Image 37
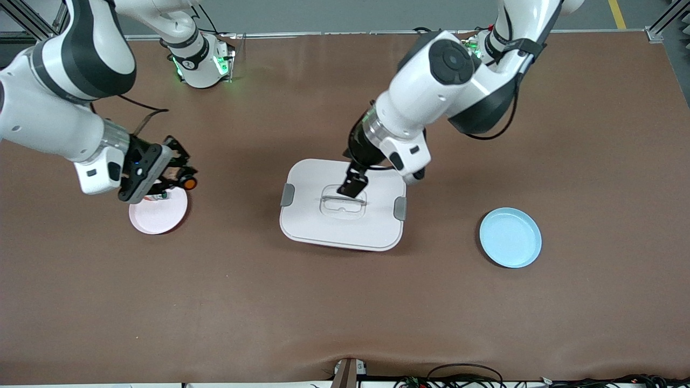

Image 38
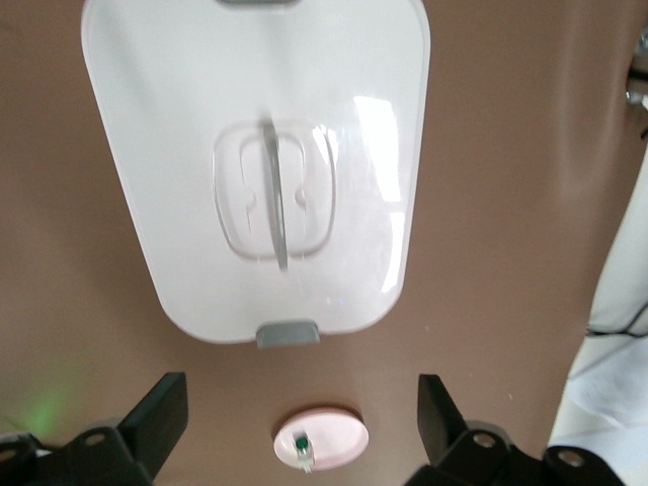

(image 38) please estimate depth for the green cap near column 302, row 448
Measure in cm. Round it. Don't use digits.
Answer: Seventy-seven centimetres.
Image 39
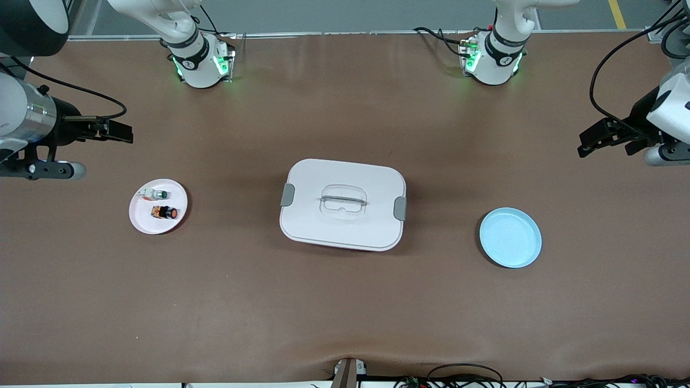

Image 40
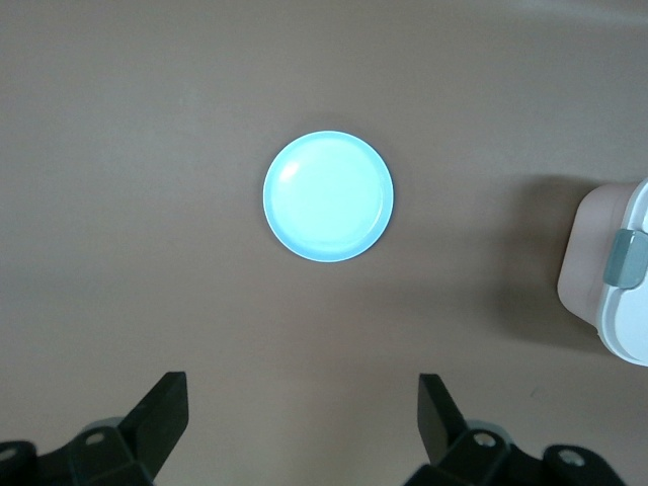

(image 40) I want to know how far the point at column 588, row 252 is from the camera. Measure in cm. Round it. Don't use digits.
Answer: Fifty-one centimetres.
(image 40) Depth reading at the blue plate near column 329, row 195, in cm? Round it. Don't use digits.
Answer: Fifty-seven centimetres.
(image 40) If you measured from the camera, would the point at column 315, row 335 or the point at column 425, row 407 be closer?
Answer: The point at column 425, row 407.
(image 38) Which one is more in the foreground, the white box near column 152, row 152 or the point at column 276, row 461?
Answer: The white box near column 152, row 152.
